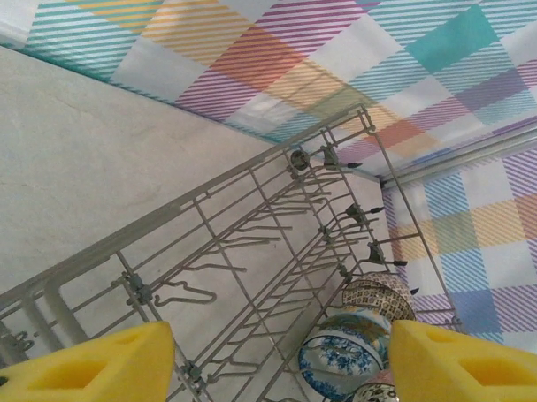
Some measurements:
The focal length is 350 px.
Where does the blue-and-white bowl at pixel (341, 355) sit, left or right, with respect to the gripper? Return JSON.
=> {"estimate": "right"}
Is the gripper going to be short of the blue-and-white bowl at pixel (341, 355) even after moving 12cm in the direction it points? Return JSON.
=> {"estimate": true}
